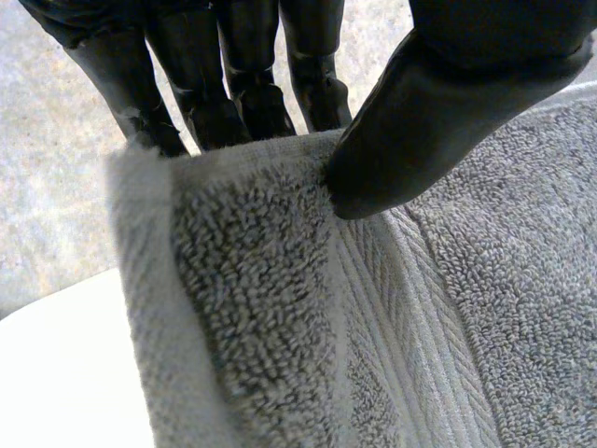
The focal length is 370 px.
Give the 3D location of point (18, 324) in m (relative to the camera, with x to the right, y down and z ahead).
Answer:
(-0.411, 0.142, 0.531)

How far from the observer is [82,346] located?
442 mm

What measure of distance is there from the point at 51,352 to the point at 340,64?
684 millimetres

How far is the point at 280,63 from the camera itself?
0.684 meters

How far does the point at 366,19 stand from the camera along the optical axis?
739mm

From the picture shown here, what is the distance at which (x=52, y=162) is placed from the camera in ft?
1.856

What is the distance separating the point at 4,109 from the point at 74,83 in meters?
0.101

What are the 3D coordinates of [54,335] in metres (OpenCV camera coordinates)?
(-0.324, 0.144, 0.480)

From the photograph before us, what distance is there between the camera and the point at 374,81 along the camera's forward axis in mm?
776

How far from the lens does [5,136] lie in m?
0.535

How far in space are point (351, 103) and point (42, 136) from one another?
556 millimetres

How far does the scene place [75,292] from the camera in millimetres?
580

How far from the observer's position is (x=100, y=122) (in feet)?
1.908

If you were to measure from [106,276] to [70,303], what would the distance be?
0.069 meters

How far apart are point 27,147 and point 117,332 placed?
327 millimetres

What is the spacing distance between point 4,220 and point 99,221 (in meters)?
0.129

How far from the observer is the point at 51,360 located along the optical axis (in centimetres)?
43.3

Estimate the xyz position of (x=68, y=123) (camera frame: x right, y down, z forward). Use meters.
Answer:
(-0.359, -0.161, 0.564)
